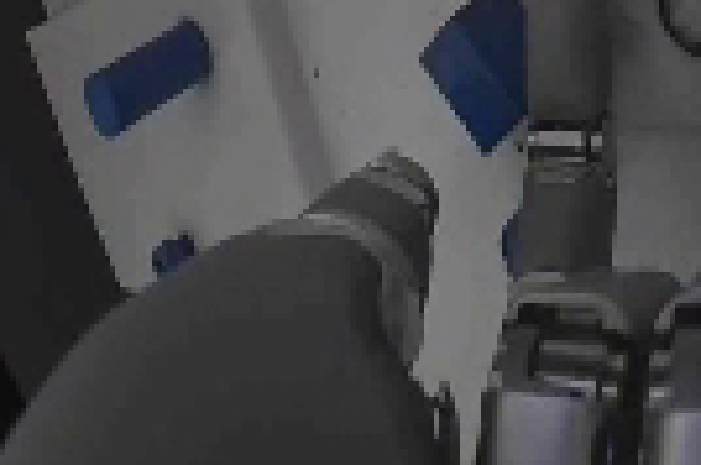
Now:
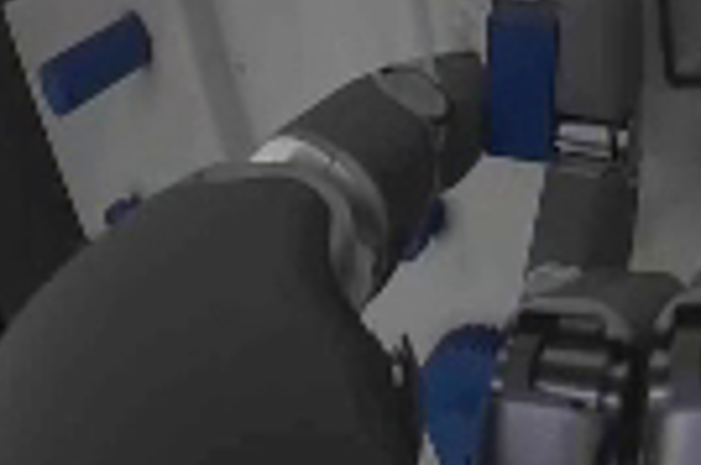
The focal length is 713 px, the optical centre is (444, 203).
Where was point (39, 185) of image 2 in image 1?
[63, 241]
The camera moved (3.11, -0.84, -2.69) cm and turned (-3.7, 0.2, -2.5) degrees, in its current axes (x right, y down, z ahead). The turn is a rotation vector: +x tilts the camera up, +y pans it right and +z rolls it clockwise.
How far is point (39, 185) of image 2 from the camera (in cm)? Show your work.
Same point in image 1: (63, 241)
Lens distortion: too large to triangulate
Depth: about 39.5 cm
